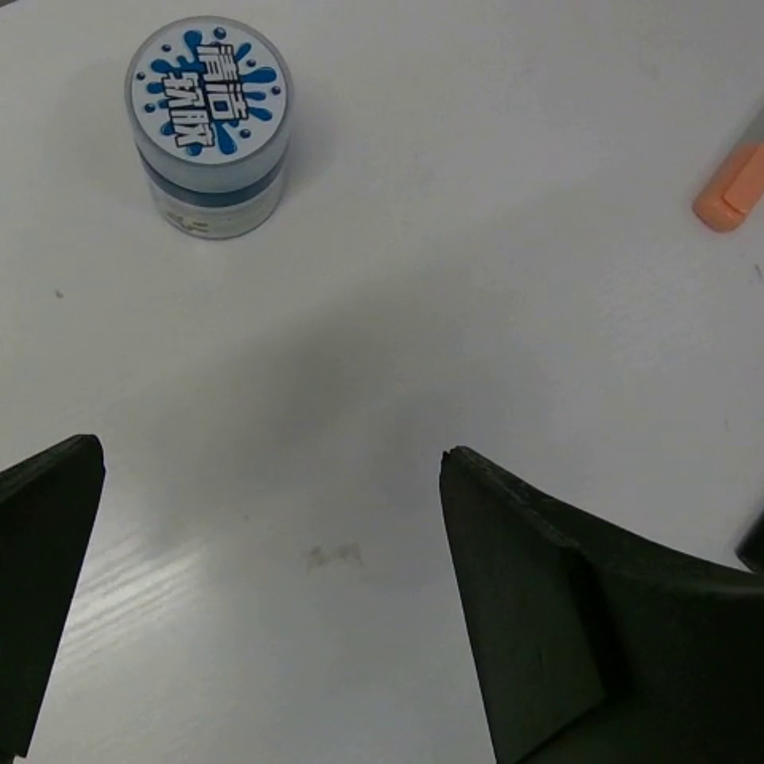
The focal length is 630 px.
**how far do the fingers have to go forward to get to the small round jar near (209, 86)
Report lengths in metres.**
About 0.150 metres.

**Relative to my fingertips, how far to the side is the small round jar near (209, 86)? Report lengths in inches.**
From here, 1.0 inches left.

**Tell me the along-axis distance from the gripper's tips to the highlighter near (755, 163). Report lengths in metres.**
I'd say 0.203 metres.

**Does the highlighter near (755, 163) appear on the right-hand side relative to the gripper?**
Yes

